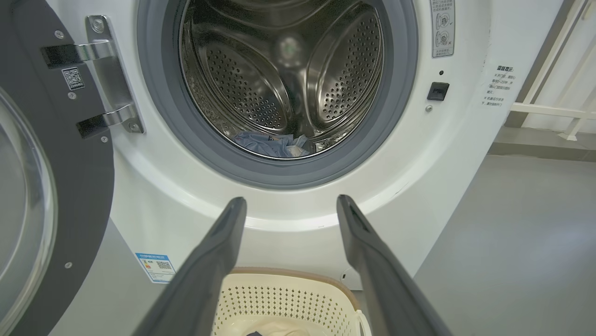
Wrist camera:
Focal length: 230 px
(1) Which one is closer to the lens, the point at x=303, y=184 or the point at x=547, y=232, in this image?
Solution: The point at x=303, y=184
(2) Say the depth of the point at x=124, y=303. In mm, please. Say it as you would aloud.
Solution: Four hundred seventy-four millimetres
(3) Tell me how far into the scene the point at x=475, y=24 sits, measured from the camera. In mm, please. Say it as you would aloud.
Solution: Two hundred thirty millimetres
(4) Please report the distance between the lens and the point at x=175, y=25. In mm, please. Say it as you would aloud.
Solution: Two hundred fifty-nine millimetres
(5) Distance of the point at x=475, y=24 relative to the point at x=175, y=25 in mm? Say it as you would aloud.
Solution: Three hundred thirty-one millimetres
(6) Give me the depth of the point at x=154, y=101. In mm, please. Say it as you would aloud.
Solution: Two hundred eighty millimetres
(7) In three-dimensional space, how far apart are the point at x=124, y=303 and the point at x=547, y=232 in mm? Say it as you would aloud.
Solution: One thousand one hundred seventy-four millimetres
